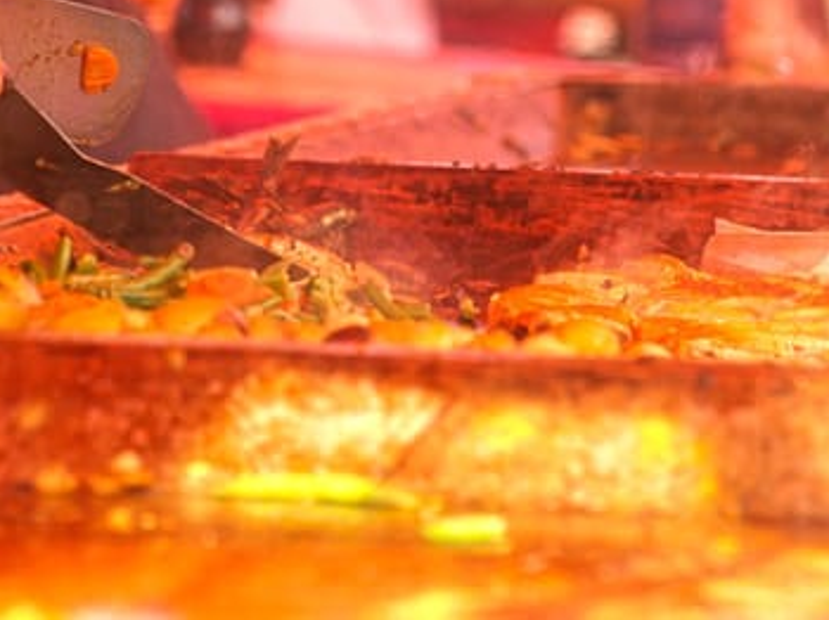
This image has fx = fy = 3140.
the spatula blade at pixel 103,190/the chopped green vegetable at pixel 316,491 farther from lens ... spatula blade
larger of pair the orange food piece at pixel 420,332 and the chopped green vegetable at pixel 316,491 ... chopped green vegetable
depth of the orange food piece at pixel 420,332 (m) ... 1.61
